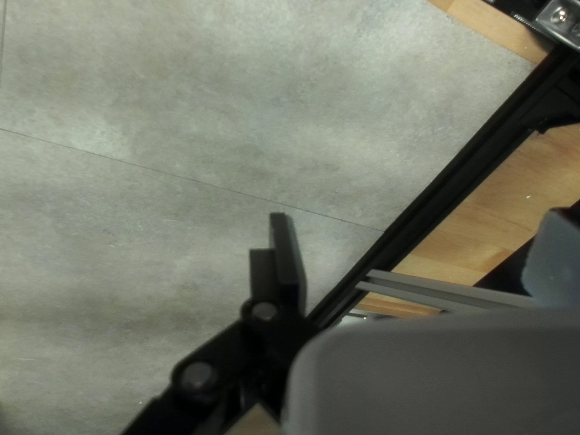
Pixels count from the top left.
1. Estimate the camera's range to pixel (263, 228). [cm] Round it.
36 centimeters.
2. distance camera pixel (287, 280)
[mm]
114 millimeters.
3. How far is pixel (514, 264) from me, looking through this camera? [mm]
470 millimeters.
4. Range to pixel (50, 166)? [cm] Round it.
28 centimeters.
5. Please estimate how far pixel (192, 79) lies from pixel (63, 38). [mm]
72 millimeters.
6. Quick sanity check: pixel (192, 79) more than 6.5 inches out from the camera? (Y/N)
Y.
